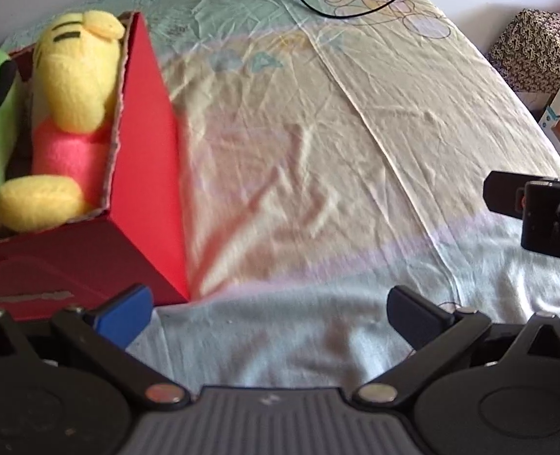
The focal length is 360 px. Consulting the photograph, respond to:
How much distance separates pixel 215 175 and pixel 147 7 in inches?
14.88

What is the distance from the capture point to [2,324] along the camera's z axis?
2.84 inches

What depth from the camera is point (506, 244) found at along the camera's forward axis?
25.4 centimetres

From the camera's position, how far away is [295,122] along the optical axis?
326 mm

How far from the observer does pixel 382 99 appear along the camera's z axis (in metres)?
0.34

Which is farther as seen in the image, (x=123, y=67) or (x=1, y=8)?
(x=1, y=8)

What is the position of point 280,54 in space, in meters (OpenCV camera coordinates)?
(0.001, -0.196, 0.379)

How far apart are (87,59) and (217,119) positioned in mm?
177

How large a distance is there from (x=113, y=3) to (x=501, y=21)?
97.6 centimetres

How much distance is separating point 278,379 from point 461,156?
24.6 centimetres

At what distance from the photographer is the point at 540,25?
62.2 centimetres

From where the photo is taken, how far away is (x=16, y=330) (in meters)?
0.07

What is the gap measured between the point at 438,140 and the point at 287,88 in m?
0.16

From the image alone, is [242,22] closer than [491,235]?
No

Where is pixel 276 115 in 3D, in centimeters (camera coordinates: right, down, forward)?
(-0.3, -10.6, 33.2)

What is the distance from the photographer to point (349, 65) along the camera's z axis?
1.192 ft

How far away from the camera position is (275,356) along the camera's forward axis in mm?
231

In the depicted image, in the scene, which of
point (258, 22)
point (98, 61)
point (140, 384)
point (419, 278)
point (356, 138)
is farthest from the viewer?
point (258, 22)

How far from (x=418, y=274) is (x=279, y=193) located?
0.413 ft

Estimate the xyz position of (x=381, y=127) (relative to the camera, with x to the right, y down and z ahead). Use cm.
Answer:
(9.5, -9.2, 32.0)

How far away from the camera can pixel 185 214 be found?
0.29 m

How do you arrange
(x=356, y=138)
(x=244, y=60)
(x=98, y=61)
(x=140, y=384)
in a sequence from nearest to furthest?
(x=140, y=384) < (x=98, y=61) < (x=356, y=138) < (x=244, y=60)
